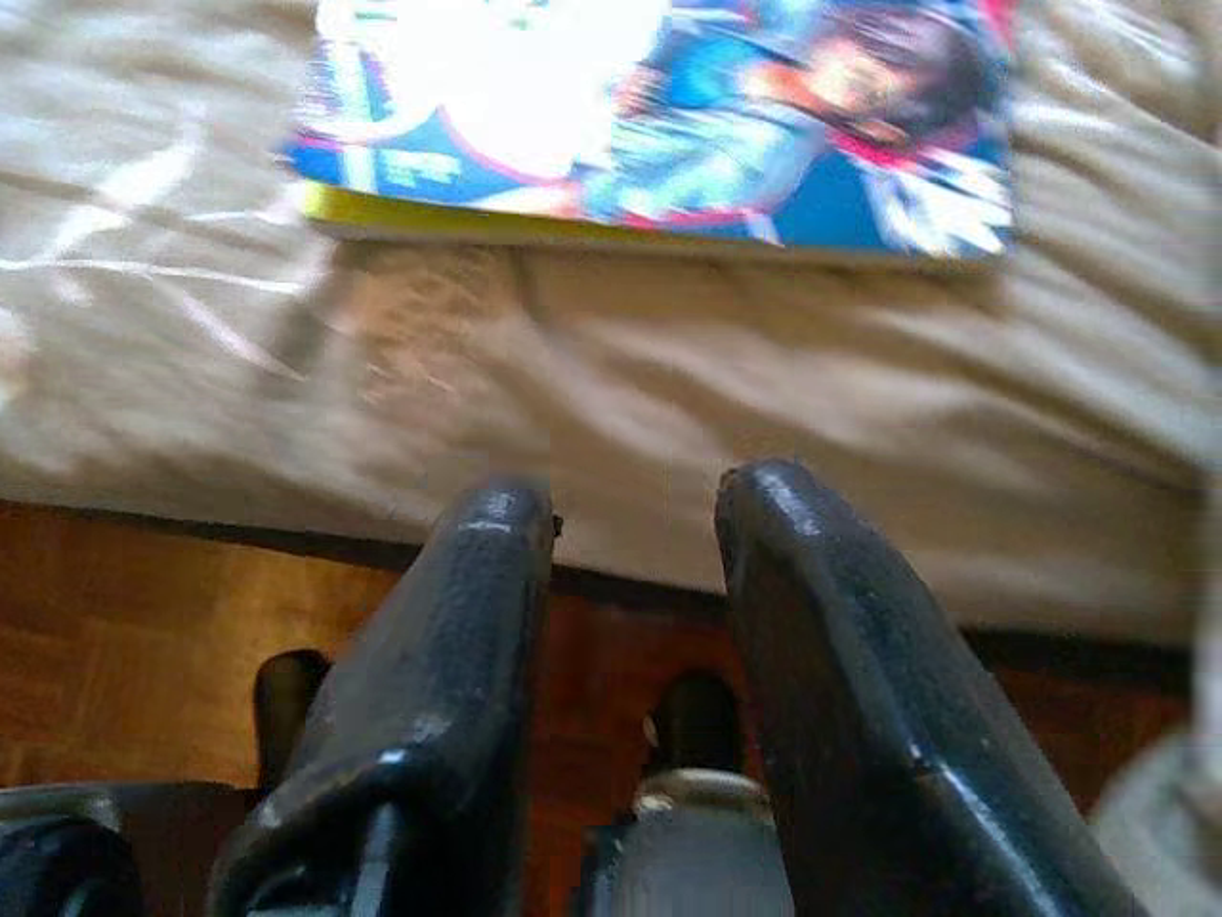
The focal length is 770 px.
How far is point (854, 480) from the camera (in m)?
0.240
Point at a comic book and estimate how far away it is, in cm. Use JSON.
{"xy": [650, 115], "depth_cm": 23.2}
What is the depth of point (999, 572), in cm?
23.8
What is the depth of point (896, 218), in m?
0.221
